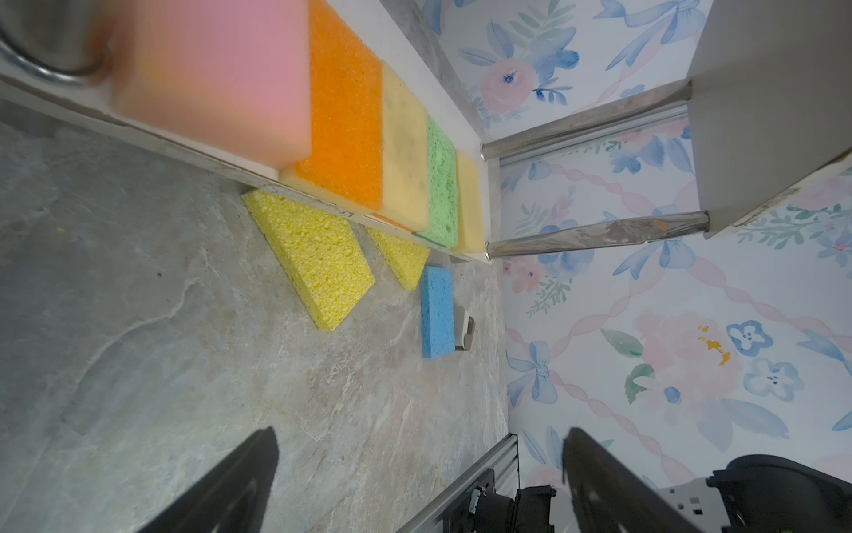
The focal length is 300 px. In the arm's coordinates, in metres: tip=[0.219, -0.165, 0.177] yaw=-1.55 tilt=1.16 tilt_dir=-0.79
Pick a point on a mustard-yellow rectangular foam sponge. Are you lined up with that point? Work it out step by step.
Mustard-yellow rectangular foam sponge: pixel (312, 237)
Where the gripper would land, going straight down: (185, 395)
Offset right in the picture ≈ 0.067 m
Offset up in the picture ≈ 0.110 m
Picture right, in the arm's axes = (cos(yaw), sin(yaw)) = (cos(-1.55), sin(-1.55)) = (0.021, -1.000)
Picture up, in the arm's axes = (-sin(yaw), cos(yaw)) = (1.000, 0.021)
Move = offset right × picture right + offset up × picture up = 0.067 × (0.021, -1.000) + 0.110 × (1.000, 0.021) = (0.111, -0.065) m
Goal = tip + move = (0.219, -0.165) + (0.111, -0.065) = (0.330, -0.230) m
Length of the move = √(0.111² + (-0.065)²) = 0.129 m
Lined up (within 0.02 m)? 0.129 ≥ 0.02, so no
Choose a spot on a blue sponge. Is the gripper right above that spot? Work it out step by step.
Blue sponge: pixel (436, 280)
Where the gripper would land, going straight down: (185, 395)
Offset right in the picture ≈ 0.292 m
Offset up in the picture ≈ 0.112 m
Picture right, in the arm's axes = (cos(yaw), sin(yaw)) = (cos(-1.55), sin(-1.55)) = (0.021, -1.000)
Picture up, in the arm's axes = (-sin(yaw), cos(yaw)) = (1.000, 0.021)
Move = offset right × picture right + offset up × picture up = 0.292 × (0.021, -1.000) + 0.112 × (1.000, 0.021) = (0.118, -0.290) m
Goal = tip + move = (0.219, -0.165) + (0.118, -0.290) = (0.337, -0.455) m
Length of the move = √(0.118² + (-0.290)²) = 0.313 m
Lined up (within 0.02 m)? 0.313 ≥ 0.02, so no
